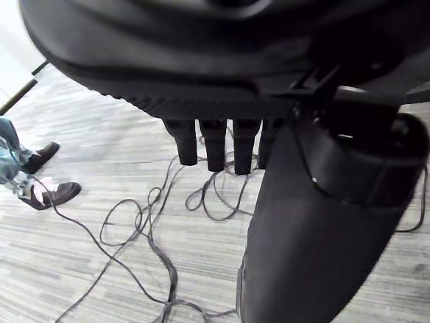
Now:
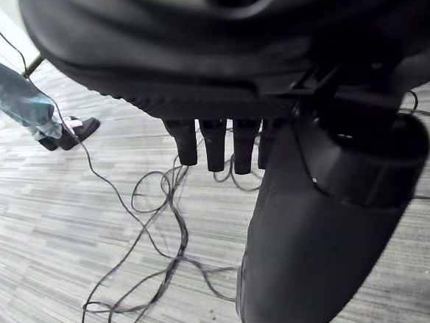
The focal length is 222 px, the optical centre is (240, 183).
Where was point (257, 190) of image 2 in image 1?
[227, 220]
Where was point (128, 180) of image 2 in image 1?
[100, 207]
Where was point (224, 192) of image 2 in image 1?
[194, 222]
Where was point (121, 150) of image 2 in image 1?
[97, 176]
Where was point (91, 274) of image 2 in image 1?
[52, 310]
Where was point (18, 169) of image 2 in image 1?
out of view
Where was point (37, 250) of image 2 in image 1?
out of view
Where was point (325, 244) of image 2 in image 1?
on the gripper
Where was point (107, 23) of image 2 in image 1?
on the gripper
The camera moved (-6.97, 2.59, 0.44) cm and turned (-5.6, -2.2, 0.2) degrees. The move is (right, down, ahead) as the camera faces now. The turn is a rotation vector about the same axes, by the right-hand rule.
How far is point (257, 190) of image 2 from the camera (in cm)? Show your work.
In image 1: (227, 220)
Lens distortion: small
With the camera's turn undone = (227, 220) rotated by (5.6, 2.2, -0.2) degrees = (236, 198)
Disparity in x = 236 - 257 = -21 px
Pixels from centre = 236 - 240 = -4 px
Depth = (focal length * move right - pixels from centre * move ahead) / disparity = (222 * (-6.97) - (-4) * 0.44) / (-21) = (-1547.34 - (-1.76)) / (-21) = -1545.58 / (-21) = 73.6 cm
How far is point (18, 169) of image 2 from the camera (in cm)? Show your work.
In image 1: out of view, so can't triangulate
Depth by eye: about 137.8 cm
